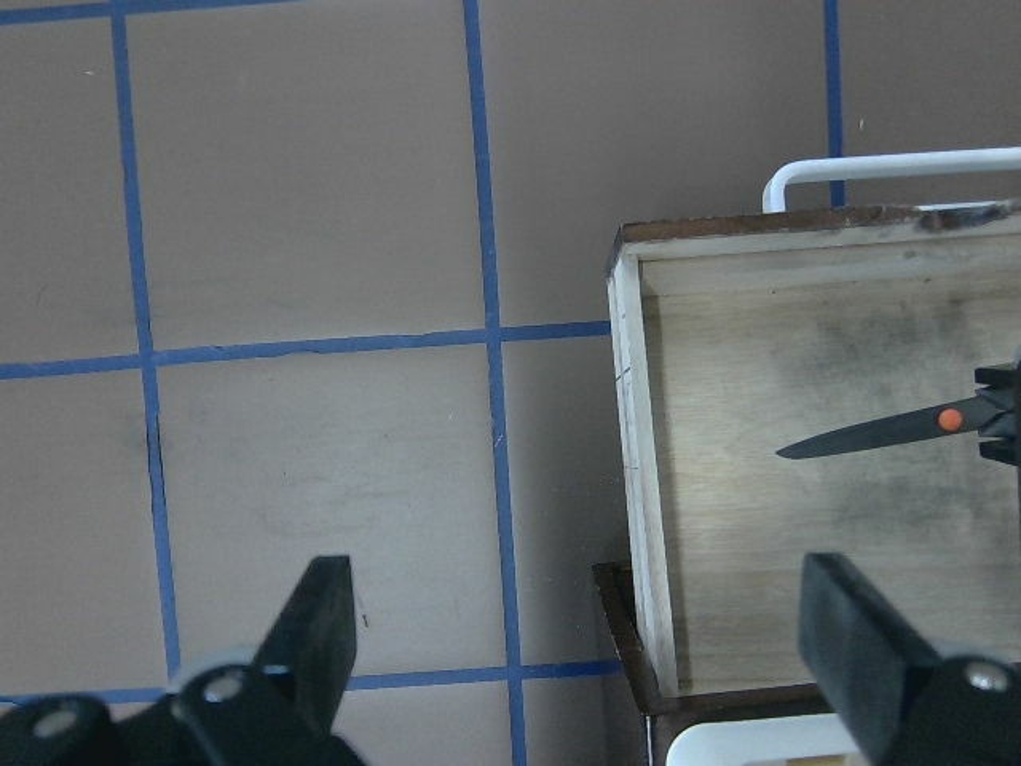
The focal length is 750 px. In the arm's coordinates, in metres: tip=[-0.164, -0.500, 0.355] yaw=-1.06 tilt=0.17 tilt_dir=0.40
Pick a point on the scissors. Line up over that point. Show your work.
Scissors: pixel (986, 414)
Where the gripper would land: (542, 416)
Offset right in the image ~ 0.198 m
Offset up in the image ~ 0.014 m
Image right, in the arm's axes = (cos(yaw), sin(yaw)) = (cos(-1.06), sin(-1.06)) = (0.489, -0.872)
Image up, in the arm's axes = (-sin(yaw), cos(yaw)) = (0.872, 0.489)
Move = offset right * image right + offset up * image up = 0.198 * (0.489, -0.872) + 0.014 * (0.872, 0.489) = (0.109, -0.166) m
Goal = tip + move = (-0.164, -0.500) + (0.109, -0.166) = (-0.055, -0.666) m
Distance to move = sqrt(0.109**2 + (-0.166)**2) = 0.199 m
Lined up before the move (within 0.02 m)? 0.199 >= 0.02, so no
